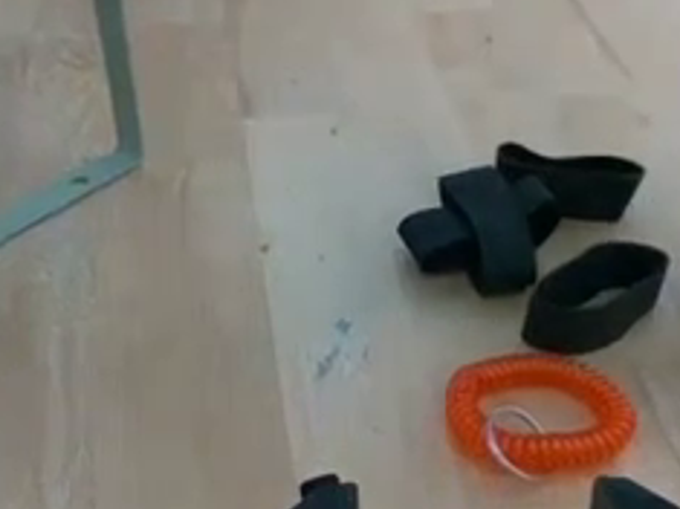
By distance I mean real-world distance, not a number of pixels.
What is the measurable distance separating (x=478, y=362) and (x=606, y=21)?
10.79 inches

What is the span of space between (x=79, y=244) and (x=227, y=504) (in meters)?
0.130

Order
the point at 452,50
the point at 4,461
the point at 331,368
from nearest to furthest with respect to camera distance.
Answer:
1. the point at 4,461
2. the point at 331,368
3. the point at 452,50

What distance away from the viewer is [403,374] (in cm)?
29.2

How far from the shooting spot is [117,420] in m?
0.275

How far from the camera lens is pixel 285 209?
1.180 feet

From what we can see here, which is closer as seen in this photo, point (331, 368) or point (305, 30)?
point (331, 368)

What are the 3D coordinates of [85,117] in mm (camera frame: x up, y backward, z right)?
(57, -408, -107)

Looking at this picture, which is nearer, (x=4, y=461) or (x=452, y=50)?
(x=4, y=461)

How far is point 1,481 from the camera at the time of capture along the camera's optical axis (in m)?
0.256

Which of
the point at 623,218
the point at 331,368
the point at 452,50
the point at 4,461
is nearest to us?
the point at 4,461

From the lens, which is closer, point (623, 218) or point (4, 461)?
point (4, 461)

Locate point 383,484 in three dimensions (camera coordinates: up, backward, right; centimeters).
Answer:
(-6.5, -25.8, 1.2)

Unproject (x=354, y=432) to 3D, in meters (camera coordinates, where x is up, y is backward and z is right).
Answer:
(-0.053, -0.273, 0.004)

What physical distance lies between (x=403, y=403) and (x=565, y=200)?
0.117 metres

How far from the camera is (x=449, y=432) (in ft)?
0.896

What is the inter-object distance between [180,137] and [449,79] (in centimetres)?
13.0

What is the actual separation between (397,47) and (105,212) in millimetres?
181

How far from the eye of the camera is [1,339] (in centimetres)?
30.1

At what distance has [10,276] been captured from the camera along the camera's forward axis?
0.326m

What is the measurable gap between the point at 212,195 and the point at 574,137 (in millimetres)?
157

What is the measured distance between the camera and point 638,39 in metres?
0.482

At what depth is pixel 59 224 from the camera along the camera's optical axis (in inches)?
13.77
